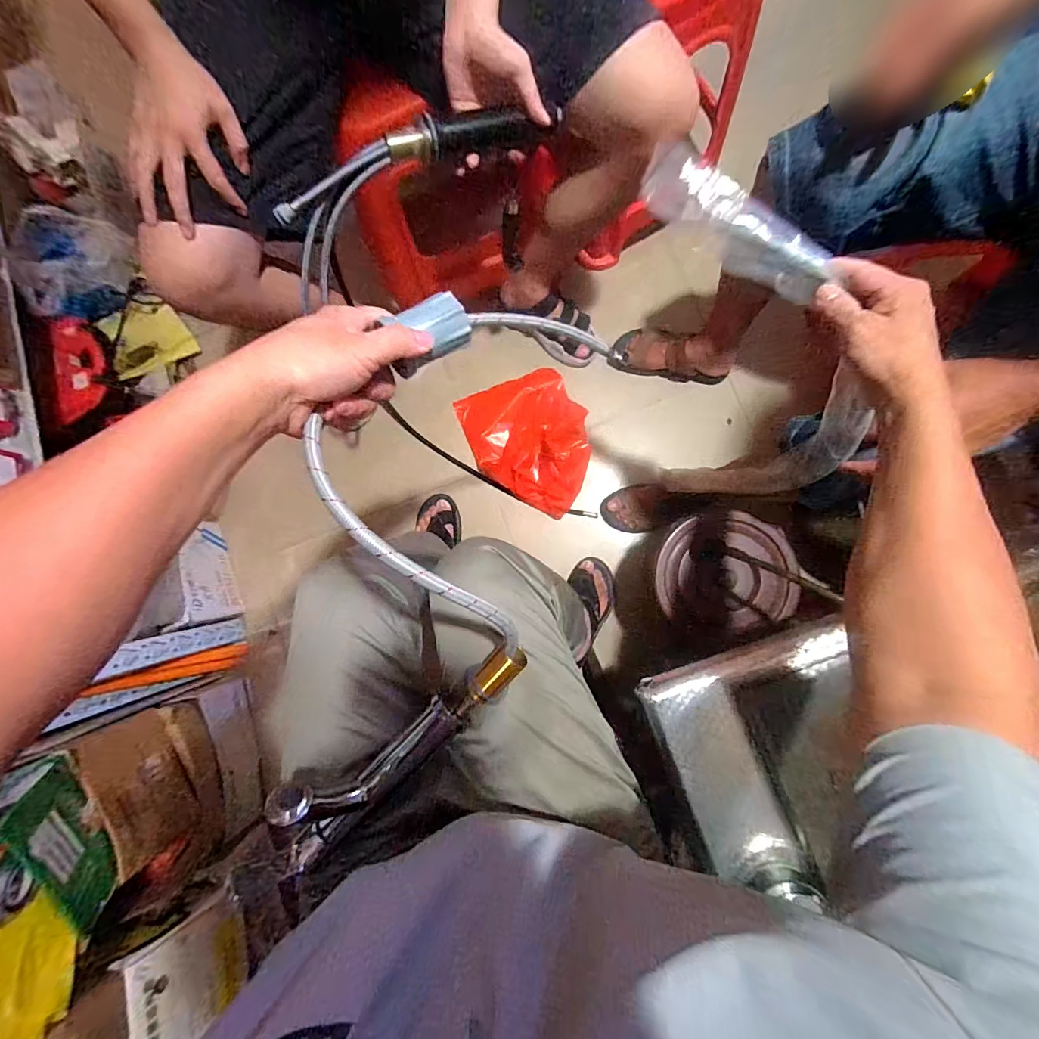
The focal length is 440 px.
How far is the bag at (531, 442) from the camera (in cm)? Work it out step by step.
Endpoints: (504, 382), (562, 517)
Actual span ≈ 32.7 cm
Span in pixels = √((562 - 504)² + (517 - 382)²) = 147 px
Distance = focal length · actual span / span in pixels = 440 · 32.7 / 147 = 97.9 cm
